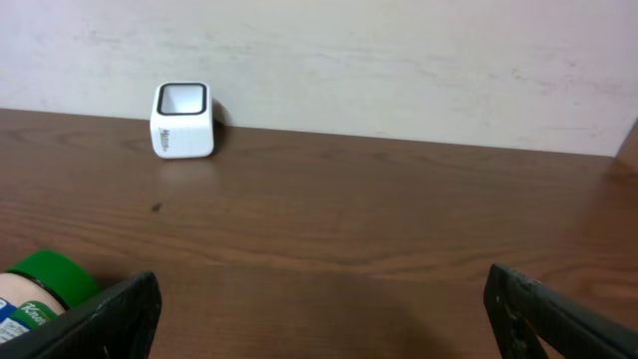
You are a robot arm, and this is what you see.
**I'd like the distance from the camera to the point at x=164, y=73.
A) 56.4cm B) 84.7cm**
A)

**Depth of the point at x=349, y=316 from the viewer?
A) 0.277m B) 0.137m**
A)

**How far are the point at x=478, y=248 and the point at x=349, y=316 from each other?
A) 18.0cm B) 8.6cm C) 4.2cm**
A)

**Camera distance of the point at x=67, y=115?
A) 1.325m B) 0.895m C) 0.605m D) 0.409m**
C)

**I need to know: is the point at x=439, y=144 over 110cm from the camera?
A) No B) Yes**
A)

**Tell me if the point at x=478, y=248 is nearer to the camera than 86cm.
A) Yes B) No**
A)

